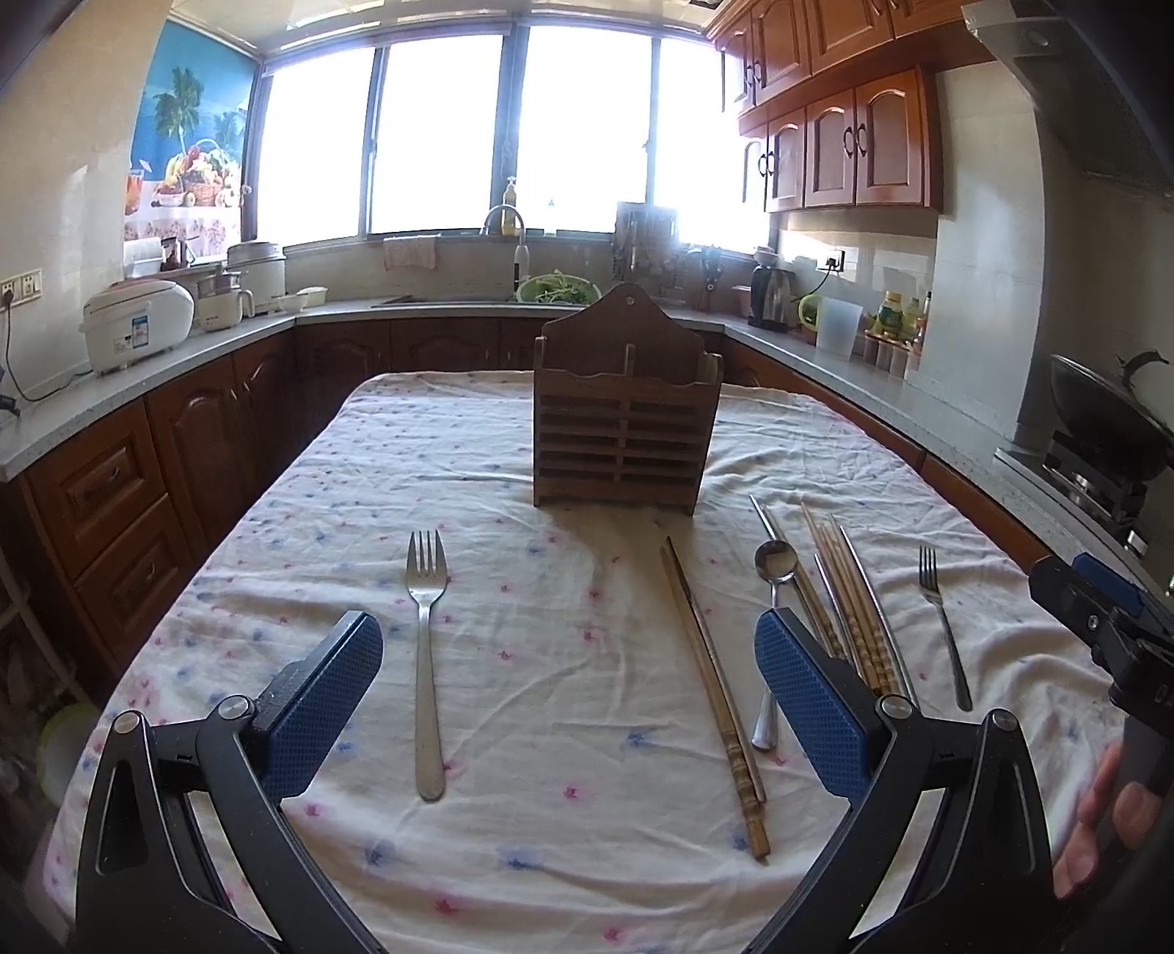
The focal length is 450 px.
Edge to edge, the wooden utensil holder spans 144 millimetres.
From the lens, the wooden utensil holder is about 342 millimetres away.
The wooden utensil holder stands 158 millimetres high.
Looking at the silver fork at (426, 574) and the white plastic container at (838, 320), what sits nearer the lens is the silver fork.
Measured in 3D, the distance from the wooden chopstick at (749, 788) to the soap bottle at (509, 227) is 1932 millimetres.
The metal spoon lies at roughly 308 millimetres from the camera.
